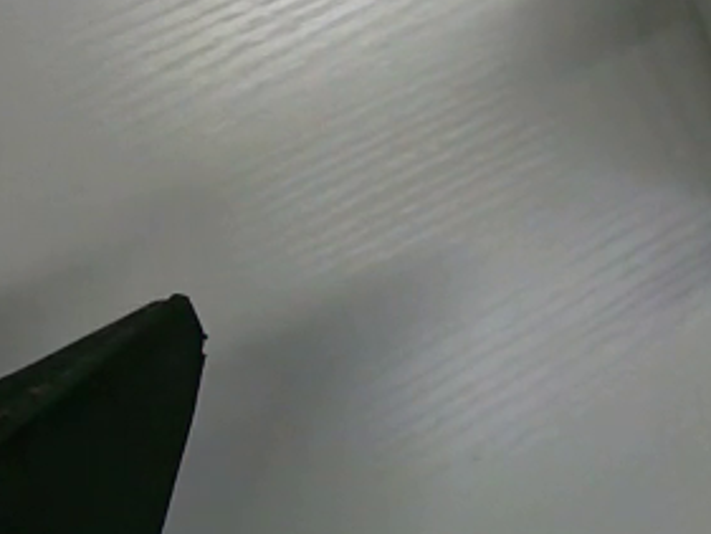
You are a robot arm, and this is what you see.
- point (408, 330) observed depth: 22 cm
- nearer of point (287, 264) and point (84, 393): point (84, 393)
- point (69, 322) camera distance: 20 cm
